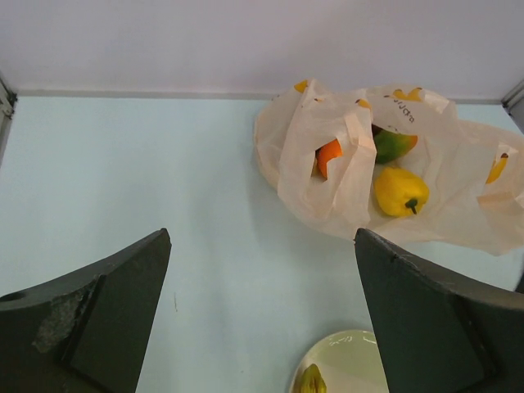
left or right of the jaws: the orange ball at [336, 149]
right

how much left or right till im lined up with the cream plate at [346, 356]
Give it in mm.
right: 114

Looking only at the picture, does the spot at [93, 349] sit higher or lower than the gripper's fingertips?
lower

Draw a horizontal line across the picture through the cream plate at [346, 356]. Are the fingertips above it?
yes

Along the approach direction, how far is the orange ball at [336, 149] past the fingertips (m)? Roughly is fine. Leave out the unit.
0.14

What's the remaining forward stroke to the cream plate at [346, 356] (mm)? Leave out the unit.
20

